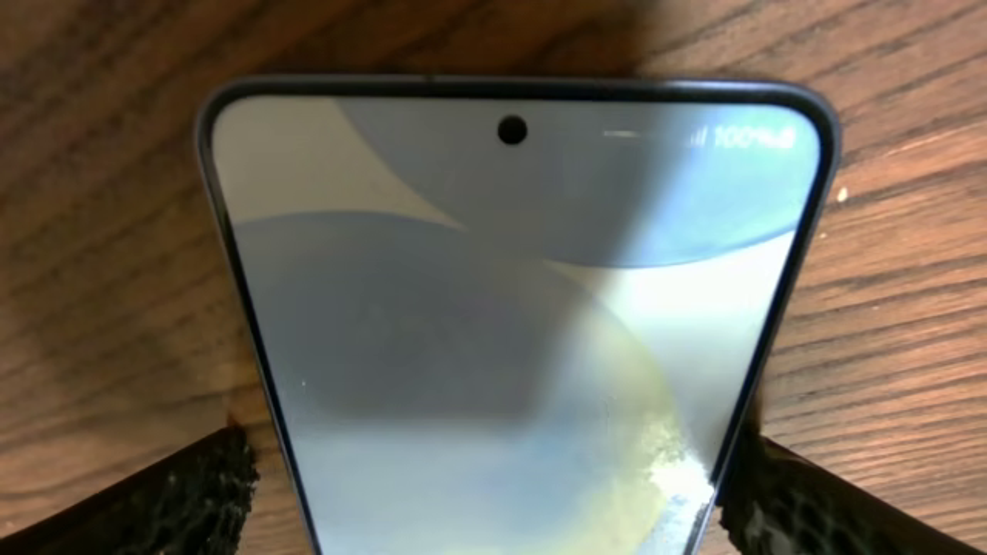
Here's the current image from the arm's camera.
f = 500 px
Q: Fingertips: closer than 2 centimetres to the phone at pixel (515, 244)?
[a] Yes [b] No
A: b
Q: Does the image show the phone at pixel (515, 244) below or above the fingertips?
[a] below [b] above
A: b
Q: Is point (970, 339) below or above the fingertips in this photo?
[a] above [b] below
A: a
